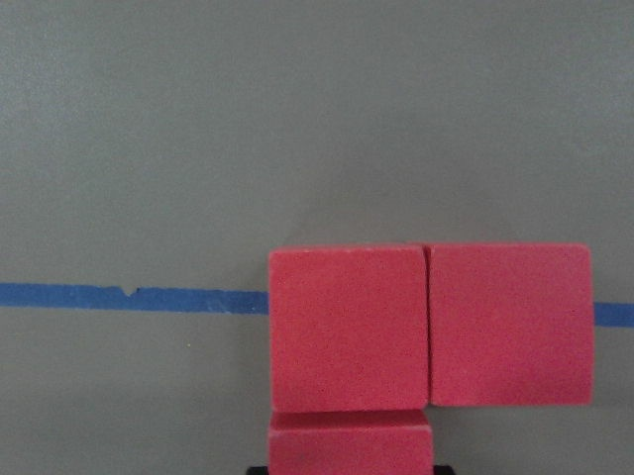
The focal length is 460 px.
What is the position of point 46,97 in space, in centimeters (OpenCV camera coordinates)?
(-11.3, -5.9, 19.1)

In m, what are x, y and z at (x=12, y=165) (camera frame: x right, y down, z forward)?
(-0.127, -0.031, 0.192)

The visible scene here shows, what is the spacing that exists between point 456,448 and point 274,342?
10.4cm

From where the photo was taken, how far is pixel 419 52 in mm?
192

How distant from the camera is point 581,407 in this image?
19.4 centimetres

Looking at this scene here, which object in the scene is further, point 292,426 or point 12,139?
point 12,139

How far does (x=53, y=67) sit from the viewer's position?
191mm

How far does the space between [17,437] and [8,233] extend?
0.285ft

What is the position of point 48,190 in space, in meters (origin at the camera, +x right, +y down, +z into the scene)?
(-0.112, -0.021, 0.192)

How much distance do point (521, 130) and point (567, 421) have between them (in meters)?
0.125

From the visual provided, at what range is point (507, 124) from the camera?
0.631ft

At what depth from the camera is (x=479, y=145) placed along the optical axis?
0.192m

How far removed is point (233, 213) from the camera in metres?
0.192

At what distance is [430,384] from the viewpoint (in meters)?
0.146

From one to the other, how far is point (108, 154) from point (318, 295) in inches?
4.43

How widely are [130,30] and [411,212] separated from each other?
5.50 inches

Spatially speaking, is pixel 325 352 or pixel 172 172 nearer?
pixel 325 352

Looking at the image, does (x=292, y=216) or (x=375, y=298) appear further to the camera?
(x=292, y=216)

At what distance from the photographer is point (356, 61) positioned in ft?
0.629

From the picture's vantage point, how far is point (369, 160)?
19.2 centimetres

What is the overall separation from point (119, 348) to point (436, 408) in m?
0.136
